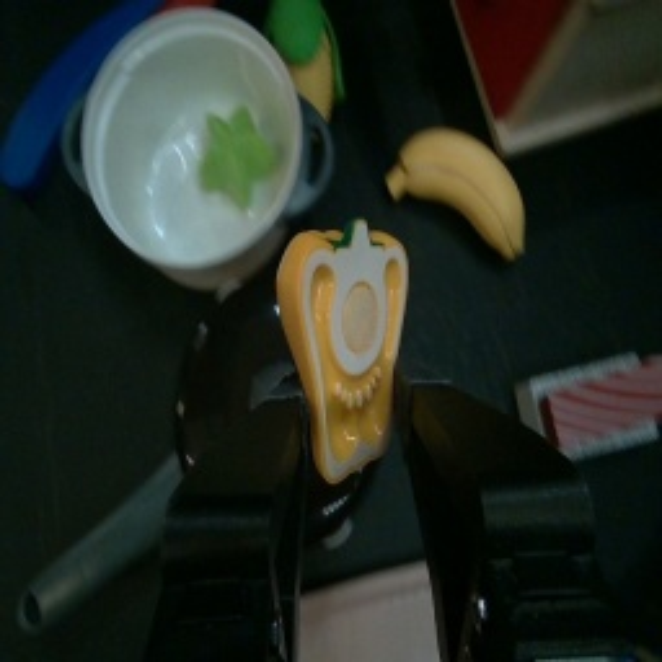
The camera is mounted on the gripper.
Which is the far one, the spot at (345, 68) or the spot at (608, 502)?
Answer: The spot at (345, 68).
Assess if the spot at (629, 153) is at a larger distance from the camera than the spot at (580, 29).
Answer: Yes.
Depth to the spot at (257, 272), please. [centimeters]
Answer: 24.7 centimeters.
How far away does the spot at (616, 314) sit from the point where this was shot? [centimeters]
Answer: 26.5 centimeters.
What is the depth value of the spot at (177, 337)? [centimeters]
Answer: 26.0 centimeters.
